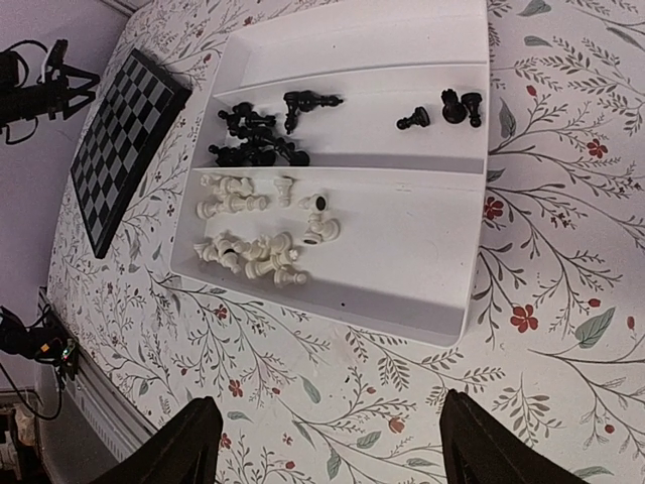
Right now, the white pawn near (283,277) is 17.7 cm from the gripper tips.
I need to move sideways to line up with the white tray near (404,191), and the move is 5.7 cm to the right.
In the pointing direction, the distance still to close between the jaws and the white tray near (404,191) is 17.1 cm.
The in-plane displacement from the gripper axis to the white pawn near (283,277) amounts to 3.2 cm to the left and 5.2 cm down.
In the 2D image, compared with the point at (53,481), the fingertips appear higher.
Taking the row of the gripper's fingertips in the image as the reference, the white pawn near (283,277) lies above it.
